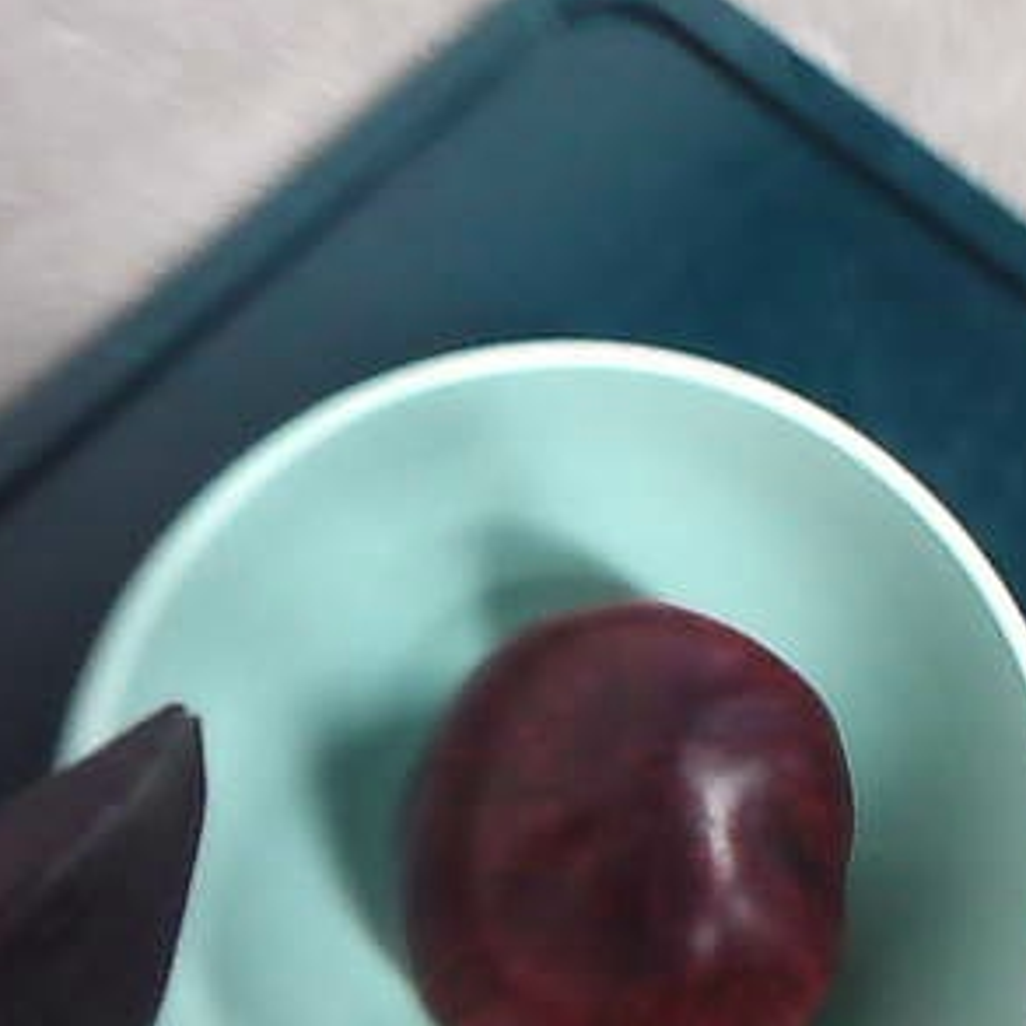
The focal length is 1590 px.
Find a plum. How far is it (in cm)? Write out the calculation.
Position in the image: (632, 901)
Opposite edges: (412, 833), (844, 875)
Size in the image = sqrt((844 - 412)^2 + (875 - 833)^2) = 434 px
Real size ≈ 5.6 cm
Distance from the camera = focal length * real size / size in the image = 1590 * 5.6 / 434 = 20.5 cm
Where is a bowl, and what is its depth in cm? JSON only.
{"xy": [915, 674], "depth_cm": 22.3}
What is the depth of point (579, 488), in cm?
24.2
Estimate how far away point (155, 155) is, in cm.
28.9
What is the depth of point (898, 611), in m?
0.22
